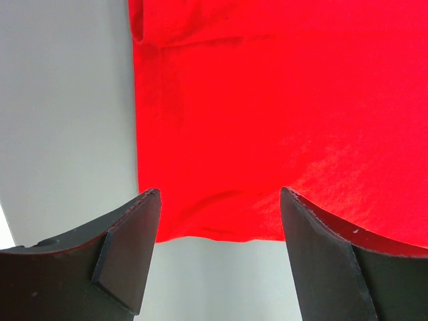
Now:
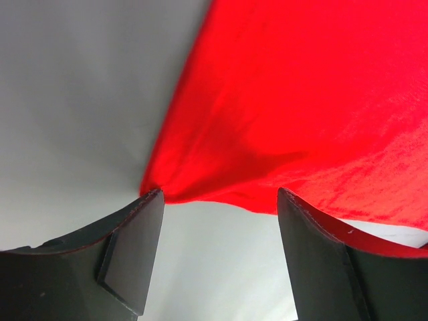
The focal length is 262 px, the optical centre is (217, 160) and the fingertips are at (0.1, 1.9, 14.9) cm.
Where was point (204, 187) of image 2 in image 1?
[172, 222]
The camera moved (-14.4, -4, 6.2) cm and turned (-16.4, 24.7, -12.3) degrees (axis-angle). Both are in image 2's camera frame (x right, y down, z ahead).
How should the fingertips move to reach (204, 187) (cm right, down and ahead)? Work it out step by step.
Match in image 1: (172, 222)
Lens distortion: small
Corrected for the turn = (172, 222) rotated by (16.4, -24.7, 12.3) degrees = (34, 123)
Shift in x = 34 - 204 = -170 px
Pixels from centre = 34 - 217 = -183 px
Depth = (focal length · move right - pixels from centre · move ahead) / shift = (262 · (-14.4) - (-183) · 6.2) / (-170) = (-3772.8 - (-1134.6)) / (-170) = -2638.2 / (-170) = 15.5 cm
Right of the camera = (x - centre x) · depth / focal length = (204 - 217) · 15.5 / 262 = -0.8 cm
Down from the camera = (y - centre y) · depth / focal length = (187 - 160) · 15.5 / 262 = 1.6 cm
Offset = (right, down, depth) - fingertips = (-0.8, 1.6, 15.5) - (0.1, 1.9, 14.9) = (-0.9, -0.3, 0.6) cm
Is that point where the fingertips would close? maybe
